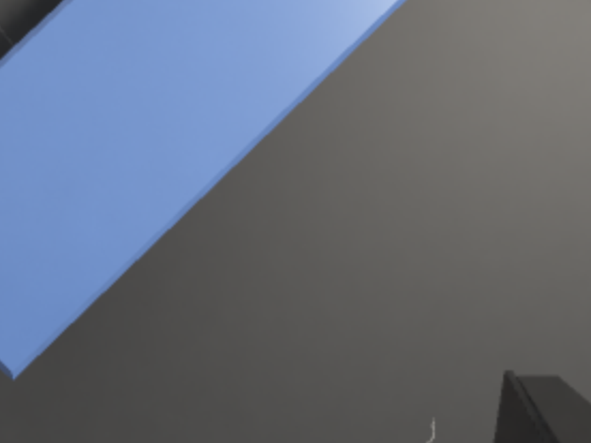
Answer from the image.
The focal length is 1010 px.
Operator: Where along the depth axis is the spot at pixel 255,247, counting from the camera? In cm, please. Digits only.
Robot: 26.0
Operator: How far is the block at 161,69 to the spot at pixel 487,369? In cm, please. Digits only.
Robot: 12.3
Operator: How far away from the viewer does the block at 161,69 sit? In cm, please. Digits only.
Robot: 21.7
